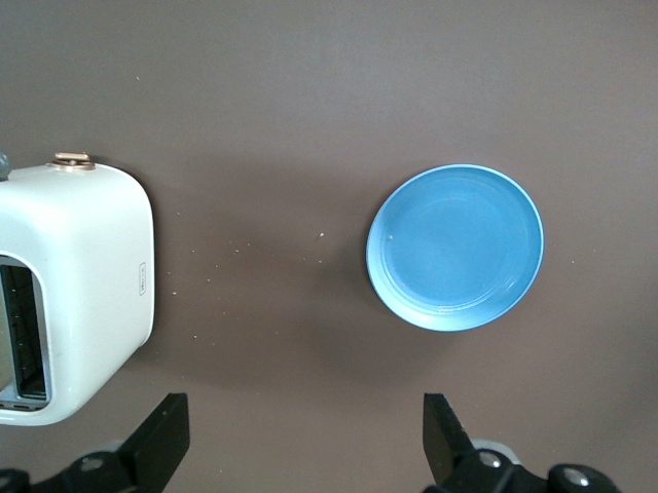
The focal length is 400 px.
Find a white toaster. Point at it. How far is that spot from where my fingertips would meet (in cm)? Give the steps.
Where the fingertips would meet: at (307, 401), depth ≈ 16.4 cm
White toaster: at (76, 218), depth ≈ 32.8 cm
Ahead = object depth - fingertip depth = 32.8 - 16.4 = 16.4 cm
Right of the fingertips ≈ -20.2 cm
Down from the fingertips ≈ -8.9 cm
Straight-line distance = √(ahead² + right² + down²) = √(16.4² + (-20.2)² + (-8.9)²) = 27.5 cm
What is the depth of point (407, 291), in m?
0.48
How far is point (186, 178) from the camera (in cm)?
45.1
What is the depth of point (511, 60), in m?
0.41
